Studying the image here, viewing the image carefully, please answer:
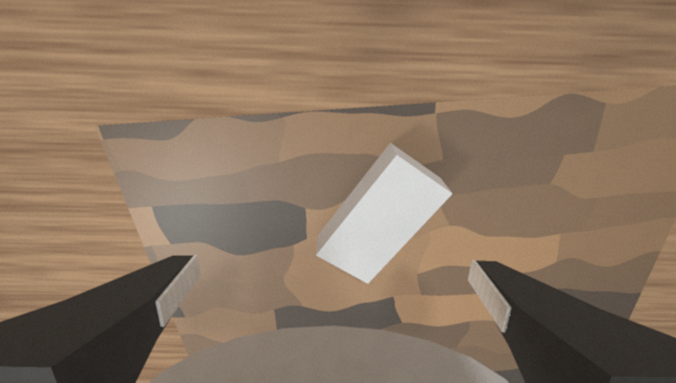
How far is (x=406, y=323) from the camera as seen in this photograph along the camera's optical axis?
0.721ft

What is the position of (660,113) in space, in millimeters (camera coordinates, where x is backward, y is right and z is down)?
(-157, 162, -39)

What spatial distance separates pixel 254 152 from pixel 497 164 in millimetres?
131

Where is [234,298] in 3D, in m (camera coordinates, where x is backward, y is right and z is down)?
(-0.209, -0.069, 0.072)

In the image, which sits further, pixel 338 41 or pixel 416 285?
pixel 416 285

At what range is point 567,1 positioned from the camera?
0.446 feet

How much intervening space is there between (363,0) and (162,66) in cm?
9.8

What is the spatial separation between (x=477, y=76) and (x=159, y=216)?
0.616 feet

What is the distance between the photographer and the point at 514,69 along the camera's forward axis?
148mm

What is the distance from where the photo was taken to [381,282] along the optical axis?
20.3 cm

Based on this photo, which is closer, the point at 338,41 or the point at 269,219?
the point at 338,41

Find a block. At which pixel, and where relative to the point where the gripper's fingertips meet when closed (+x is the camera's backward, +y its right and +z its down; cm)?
(381,215), offset (-5.6, 2.3, -1.3)

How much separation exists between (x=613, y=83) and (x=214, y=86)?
0.193 m

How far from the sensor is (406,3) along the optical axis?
13.6cm

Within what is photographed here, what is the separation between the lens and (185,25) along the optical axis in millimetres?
140

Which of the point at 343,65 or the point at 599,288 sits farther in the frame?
the point at 599,288

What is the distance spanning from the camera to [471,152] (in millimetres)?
165

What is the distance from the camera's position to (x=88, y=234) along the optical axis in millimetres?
188
